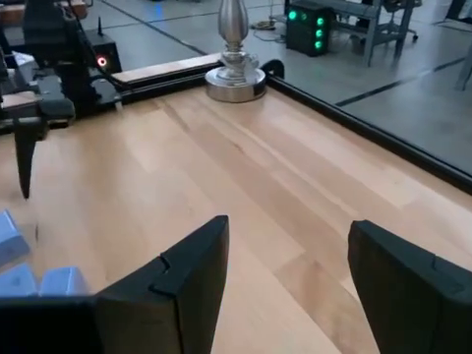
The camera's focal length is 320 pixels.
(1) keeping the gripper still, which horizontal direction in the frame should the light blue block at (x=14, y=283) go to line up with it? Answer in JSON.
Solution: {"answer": "right"}
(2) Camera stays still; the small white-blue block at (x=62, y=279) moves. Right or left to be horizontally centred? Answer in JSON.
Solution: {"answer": "right"}
